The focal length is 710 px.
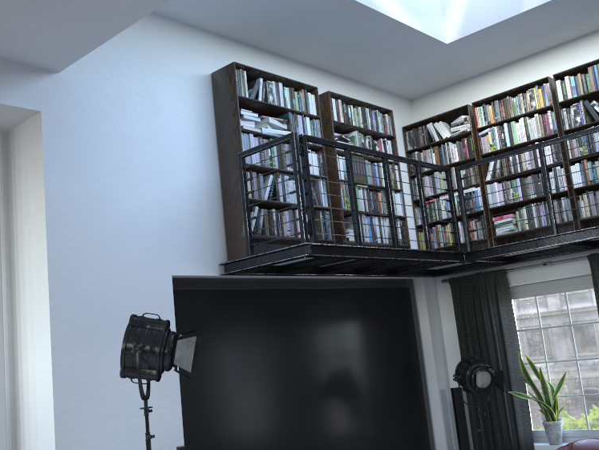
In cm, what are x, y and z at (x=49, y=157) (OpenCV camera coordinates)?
(-166, -45, 477)

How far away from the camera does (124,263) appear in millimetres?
5036

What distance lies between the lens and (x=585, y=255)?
22.4 ft

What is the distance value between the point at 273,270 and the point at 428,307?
2.43m

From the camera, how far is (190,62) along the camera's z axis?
5874 millimetres

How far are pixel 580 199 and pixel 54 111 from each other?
469 cm

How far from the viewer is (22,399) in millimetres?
4729

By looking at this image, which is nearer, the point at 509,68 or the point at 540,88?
the point at 540,88

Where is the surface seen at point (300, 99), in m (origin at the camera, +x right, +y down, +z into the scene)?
(0.01, -1.13, 6.41)

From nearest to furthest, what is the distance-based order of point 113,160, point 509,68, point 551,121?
1. point 113,160
2. point 551,121
3. point 509,68

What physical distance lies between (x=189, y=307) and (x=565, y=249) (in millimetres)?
3754

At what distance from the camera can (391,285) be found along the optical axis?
296 inches

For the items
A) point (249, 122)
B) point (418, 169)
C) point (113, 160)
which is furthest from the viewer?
point (418, 169)

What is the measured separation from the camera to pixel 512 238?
7.35m

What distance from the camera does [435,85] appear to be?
7923 mm

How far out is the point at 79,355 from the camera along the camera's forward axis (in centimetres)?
465

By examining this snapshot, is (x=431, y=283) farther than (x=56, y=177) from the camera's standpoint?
Yes

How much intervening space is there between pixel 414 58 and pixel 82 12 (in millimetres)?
3820

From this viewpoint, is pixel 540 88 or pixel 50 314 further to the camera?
pixel 540 88

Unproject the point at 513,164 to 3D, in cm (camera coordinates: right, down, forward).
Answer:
(216, -62, 712)

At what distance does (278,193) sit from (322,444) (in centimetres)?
227

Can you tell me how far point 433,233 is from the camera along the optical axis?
7.72 metres

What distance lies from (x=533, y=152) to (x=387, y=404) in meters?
2.90
